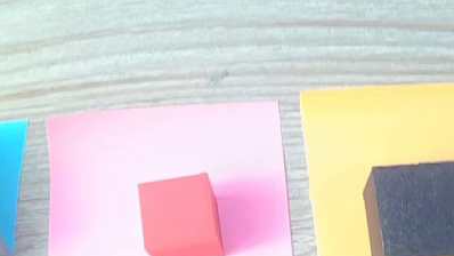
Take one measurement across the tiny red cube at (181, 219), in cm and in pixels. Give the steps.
Actual span ~ 4.1 cm
Opposite edges: (142, 226), (218, 214)
Span in the image = sqrt((218 - 142)**2 + (226 - 214)**2) = 77 px
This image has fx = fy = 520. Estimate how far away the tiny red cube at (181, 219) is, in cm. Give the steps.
Depth = focal length * actual span / span in the image = 520 * 4.1 / 77 = 27.7 cm
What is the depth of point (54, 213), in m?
0.303
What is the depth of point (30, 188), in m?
0.309
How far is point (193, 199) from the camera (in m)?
0.270
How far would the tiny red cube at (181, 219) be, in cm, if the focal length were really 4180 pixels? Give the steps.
Depth = focal length * actual span / span in the image = 4180 * 4.1 / 77 = 222.6 cm
